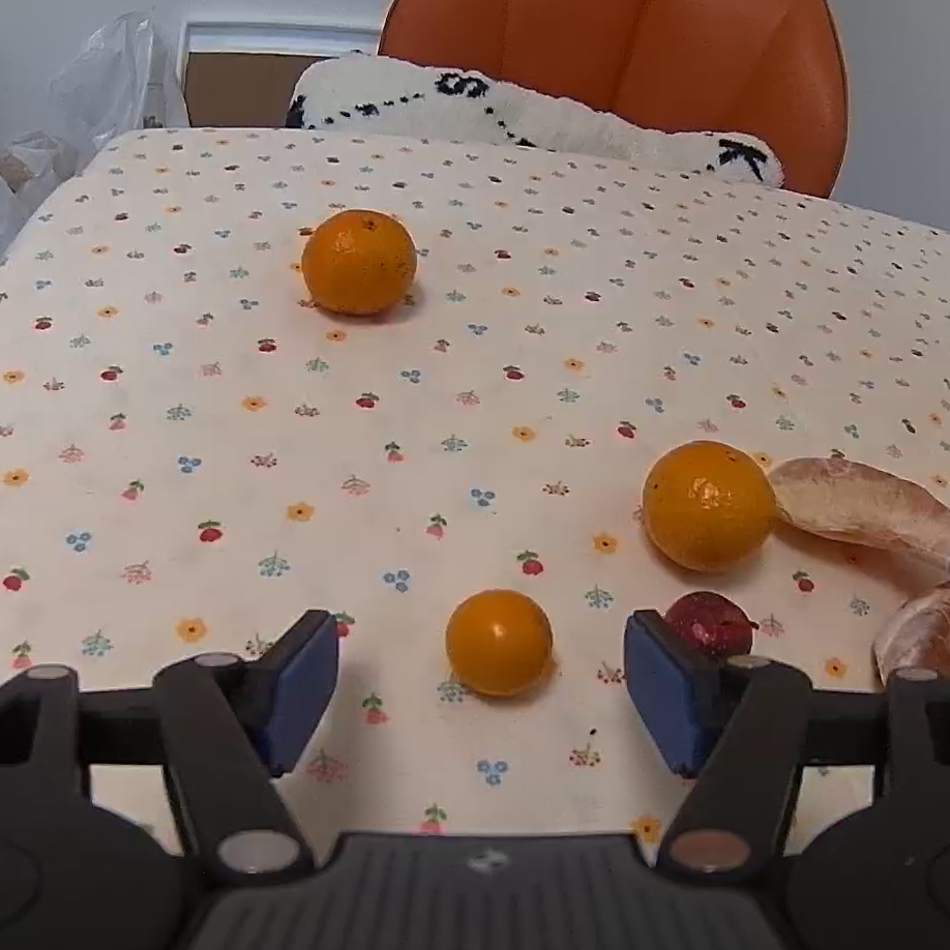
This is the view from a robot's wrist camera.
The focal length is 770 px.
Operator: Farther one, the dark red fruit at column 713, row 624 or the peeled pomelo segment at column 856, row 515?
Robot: the peeled pomelo segment
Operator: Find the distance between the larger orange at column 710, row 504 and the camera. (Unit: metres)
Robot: 0.20 m
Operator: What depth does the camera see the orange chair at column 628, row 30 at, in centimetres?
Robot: 72 cm
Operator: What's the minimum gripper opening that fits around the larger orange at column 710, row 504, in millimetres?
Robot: 39 mm
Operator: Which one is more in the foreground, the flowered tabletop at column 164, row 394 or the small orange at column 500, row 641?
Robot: the small orange
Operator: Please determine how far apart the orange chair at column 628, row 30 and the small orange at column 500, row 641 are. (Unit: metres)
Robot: 0.75 m
